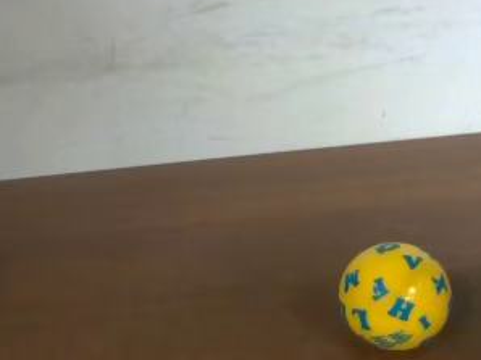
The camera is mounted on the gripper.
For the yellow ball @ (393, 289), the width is 3 inches.
